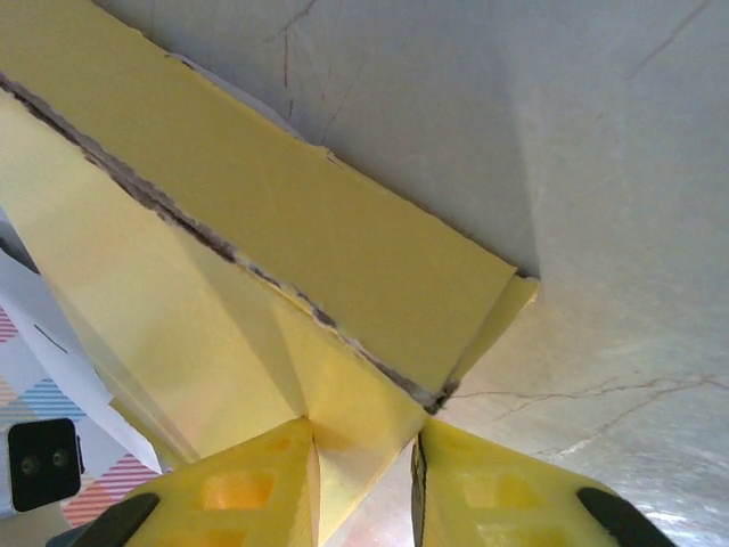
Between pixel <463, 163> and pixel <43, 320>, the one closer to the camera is pixel <463, 163>.
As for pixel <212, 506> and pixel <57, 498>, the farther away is pixel <57, 498>.
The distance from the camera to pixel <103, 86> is 8.4 cm.
